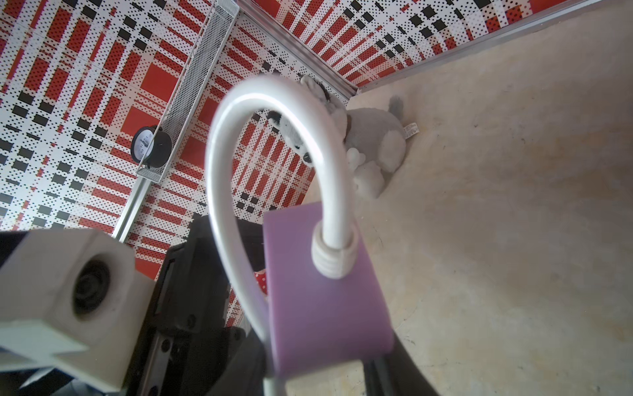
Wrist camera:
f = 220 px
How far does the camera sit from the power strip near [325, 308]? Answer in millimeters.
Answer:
Approximately 60 mm.
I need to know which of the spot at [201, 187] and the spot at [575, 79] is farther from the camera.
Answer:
The spot at [201, 187] lies farther out.
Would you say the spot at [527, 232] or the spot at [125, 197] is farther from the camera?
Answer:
Farther: the spot at [125, 197]
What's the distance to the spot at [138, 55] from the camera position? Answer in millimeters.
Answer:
Its depth is about 550 mm.
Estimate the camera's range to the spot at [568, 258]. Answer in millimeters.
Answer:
Approximately 194 mm.
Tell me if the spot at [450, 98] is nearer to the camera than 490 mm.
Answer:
yep
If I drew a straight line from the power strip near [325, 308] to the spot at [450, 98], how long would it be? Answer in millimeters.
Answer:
Estimated: 428 mm.
